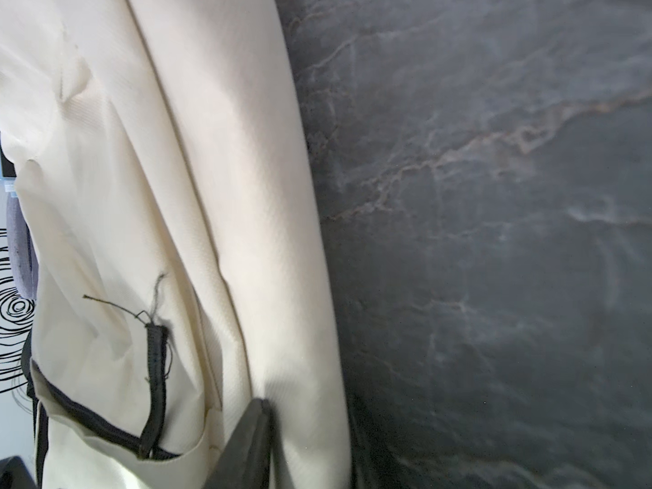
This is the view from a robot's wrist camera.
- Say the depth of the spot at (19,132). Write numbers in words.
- Twenty centimetres.
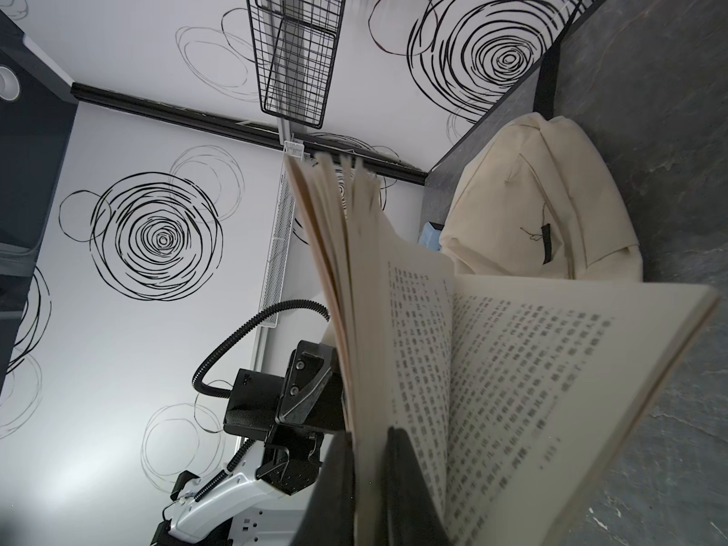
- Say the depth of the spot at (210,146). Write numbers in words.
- Eighty-five centimetres.
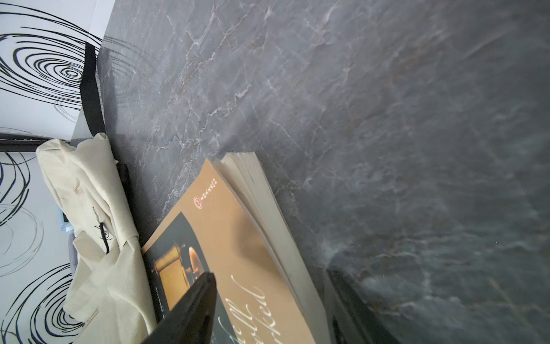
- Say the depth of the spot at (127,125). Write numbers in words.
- Twenty-seven centimetres.
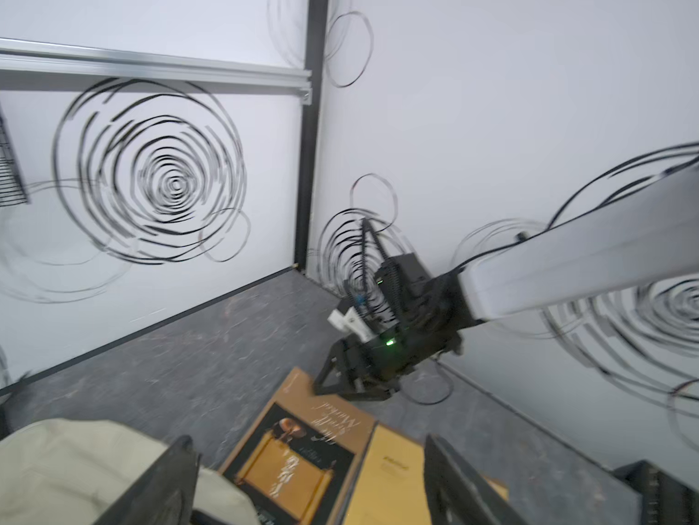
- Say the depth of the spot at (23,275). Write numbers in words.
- Forty-one centimetres.
